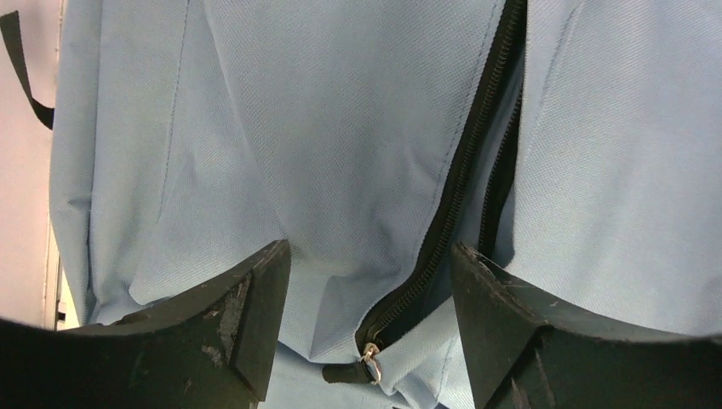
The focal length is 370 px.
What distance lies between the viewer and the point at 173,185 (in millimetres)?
186

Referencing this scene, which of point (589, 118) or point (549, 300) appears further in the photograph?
point (589, 118)

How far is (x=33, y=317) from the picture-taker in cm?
33.3

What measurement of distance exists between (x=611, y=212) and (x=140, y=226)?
233mm

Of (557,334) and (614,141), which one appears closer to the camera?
(557,334)

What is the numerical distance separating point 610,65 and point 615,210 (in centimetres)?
6.1

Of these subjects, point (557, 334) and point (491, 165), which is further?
point (491, 165)

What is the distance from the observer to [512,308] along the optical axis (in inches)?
3.23

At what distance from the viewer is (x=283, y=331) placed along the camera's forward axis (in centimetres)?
18.7

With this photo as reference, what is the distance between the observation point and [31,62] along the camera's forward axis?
281mm

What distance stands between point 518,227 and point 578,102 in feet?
0.178

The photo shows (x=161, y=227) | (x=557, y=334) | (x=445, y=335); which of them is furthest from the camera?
(x=161, y=227)

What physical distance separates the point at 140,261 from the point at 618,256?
0.791 ft

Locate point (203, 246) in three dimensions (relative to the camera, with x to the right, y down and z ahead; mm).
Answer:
(-81, 21, 182)

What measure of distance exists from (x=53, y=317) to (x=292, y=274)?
31.2 cm

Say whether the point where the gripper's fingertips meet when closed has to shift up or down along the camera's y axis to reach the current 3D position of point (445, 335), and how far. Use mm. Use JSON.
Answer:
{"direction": "down", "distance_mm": 38}

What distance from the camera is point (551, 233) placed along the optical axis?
15.6 centimetres

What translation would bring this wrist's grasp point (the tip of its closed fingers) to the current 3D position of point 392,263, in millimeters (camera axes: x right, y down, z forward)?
(11, 8, 19)

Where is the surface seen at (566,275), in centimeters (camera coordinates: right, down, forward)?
(8.9, 3.2, 16.4)

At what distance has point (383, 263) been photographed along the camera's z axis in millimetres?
170

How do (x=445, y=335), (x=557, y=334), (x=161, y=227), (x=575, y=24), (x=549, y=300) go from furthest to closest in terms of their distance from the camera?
(x=161, y=227)
(x=445, y=335)
(x=575, y=24)
(x=549, y=300)
(x=557, y=334)

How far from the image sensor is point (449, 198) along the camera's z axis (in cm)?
15.3

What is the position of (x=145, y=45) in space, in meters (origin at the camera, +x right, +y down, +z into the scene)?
(-0.109, -0.078, 0.178)

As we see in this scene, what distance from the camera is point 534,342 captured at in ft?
0.234

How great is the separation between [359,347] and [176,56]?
162 millimetres

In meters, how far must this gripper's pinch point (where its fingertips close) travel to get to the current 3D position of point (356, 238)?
0.021

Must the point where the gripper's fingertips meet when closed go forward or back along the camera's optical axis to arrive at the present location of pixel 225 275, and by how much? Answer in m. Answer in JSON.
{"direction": "back", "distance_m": 0.044}
